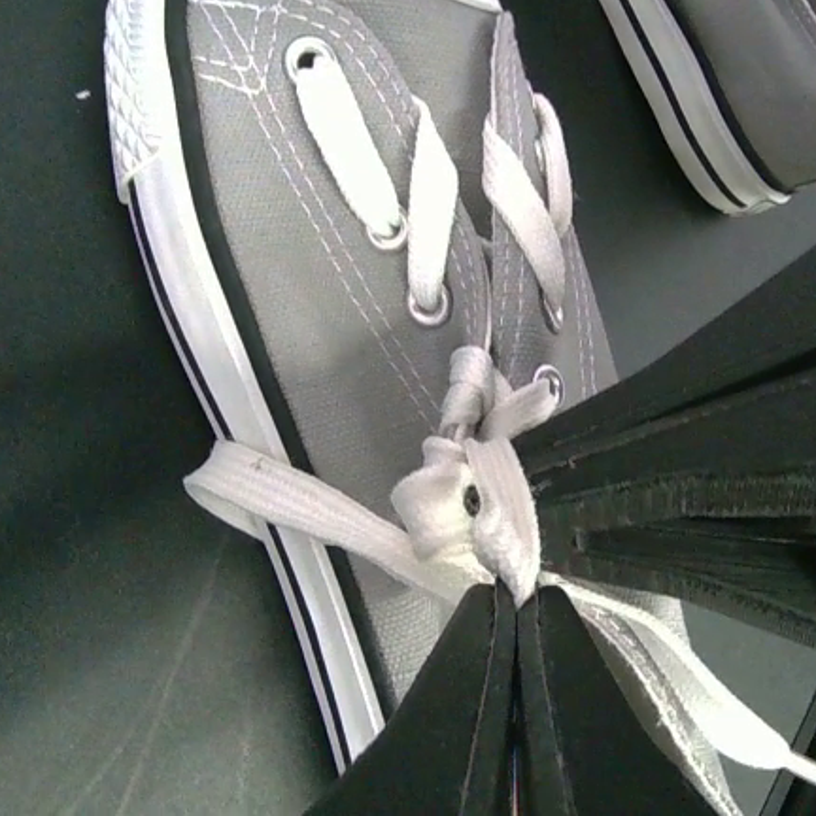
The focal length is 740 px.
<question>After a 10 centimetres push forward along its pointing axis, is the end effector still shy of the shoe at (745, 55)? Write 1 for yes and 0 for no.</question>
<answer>1</answer>
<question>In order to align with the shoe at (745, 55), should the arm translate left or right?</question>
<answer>right</answer>
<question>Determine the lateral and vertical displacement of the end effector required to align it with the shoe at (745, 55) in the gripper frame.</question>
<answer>right by 7.3 centimetres, up by 5.9 centimetres</answer>
